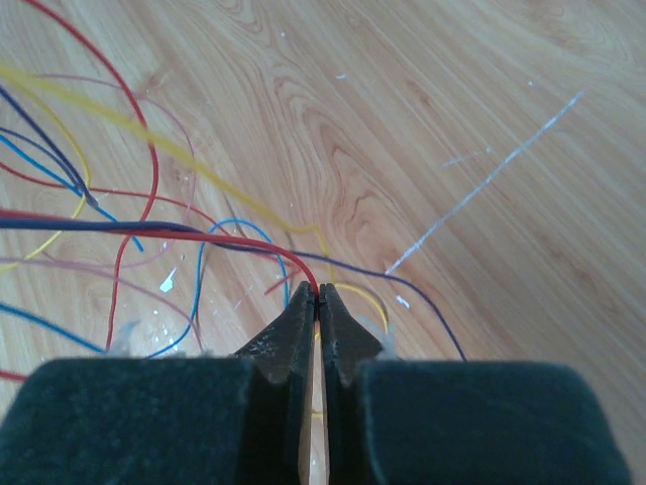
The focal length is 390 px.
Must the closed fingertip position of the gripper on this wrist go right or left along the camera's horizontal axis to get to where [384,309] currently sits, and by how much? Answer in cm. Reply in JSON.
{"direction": "right", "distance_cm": 4.5}

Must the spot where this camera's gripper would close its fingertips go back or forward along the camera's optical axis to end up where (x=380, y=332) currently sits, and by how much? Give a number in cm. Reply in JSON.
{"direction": "forward", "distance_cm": 8.4}

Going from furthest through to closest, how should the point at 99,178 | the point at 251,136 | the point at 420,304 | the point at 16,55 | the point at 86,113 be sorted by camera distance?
the point at 16,55 > the point at 86,113 > the point at 99,178 > the point at 251,136 > the point at 420,304

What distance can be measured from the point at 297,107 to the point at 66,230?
0.664 ft

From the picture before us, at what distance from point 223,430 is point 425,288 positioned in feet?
0.71

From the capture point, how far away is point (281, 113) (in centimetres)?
28.6

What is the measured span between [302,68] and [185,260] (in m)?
0.17

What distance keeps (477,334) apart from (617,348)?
0.07 metres

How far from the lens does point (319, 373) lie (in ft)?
0.26

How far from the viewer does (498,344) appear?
21.8 centimetres

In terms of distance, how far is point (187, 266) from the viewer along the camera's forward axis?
0.27 m

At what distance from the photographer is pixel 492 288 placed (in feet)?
0.74

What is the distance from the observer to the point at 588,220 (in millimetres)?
223

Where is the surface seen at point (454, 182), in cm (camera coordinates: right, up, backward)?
(8.4, 3.6, -24.6)

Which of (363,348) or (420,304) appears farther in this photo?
(420,304)

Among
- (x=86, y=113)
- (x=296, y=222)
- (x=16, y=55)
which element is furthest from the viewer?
(x=16, y=55)

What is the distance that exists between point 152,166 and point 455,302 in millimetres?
238

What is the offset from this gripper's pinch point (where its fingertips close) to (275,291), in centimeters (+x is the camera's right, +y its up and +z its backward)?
(-2.3, -1.4, -10.5)

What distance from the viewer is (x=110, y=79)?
1.093 ft

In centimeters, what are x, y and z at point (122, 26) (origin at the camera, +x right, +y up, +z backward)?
(-17.6, 18.9, -34.5)

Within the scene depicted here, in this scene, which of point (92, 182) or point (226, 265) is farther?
point (92, 182)

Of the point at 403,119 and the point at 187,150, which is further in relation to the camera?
the point at 187,150

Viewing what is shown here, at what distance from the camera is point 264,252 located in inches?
10.32

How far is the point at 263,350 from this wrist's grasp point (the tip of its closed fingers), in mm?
66

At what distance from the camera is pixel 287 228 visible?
263 mm

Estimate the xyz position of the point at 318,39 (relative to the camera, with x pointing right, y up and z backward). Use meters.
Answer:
(-0.001, 0.151, -0.296)

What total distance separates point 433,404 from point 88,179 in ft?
1.13
